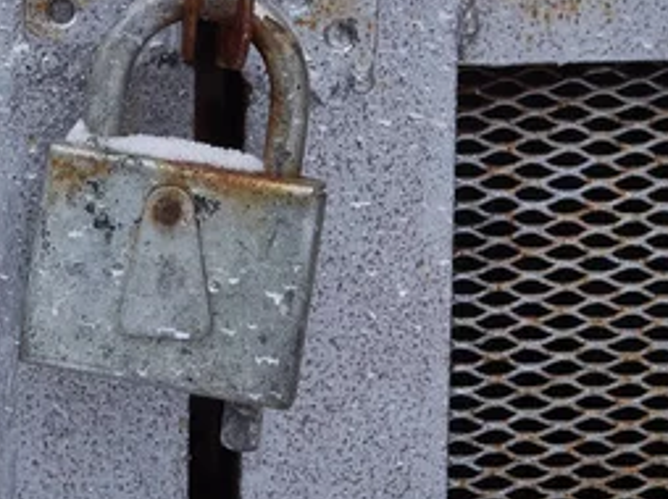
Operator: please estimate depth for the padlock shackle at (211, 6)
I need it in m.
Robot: 0.475
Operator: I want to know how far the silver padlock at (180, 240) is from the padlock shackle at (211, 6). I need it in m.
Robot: 0.058
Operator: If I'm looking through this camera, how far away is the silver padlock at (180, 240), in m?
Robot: 0.457
